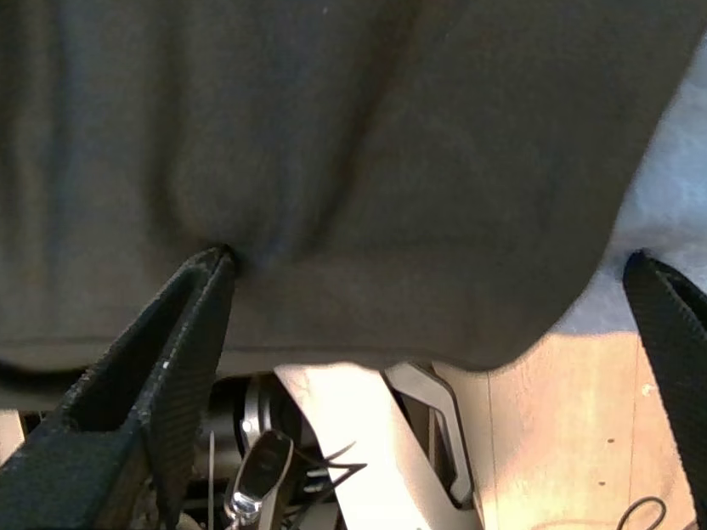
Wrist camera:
Prompt: Camera-wise, the surface at (620, 378) or the surface at (433, 410), which is closer?
Response: The surface at (433, 410), it seems.

Prompt: Camera-wise, the surface at (376, 498) or the surface at (614, 423), which is closer?
Response: The surface at (376, 498), it seems.

Prompt: Camera-wise, the surface at (361, 500) or the surface at (580, 431), which is closer?
Response: The surface at (361, 500), it seems.

Prompt: What's the distance from my viewpoint to the surface at (409, 385), in cm?
Response: About 52.8 centimetres.

Prompt: how far the surface at (433, 410) from the surface at (376, 498)
[cm]
Response: They're about 9.8 centimetres apart.

Prompt: Please estimate how far the surface at (614, 423) lies from the surface at (361, 500). [cm]
Response: About 40.6 centimetres, straight-line.

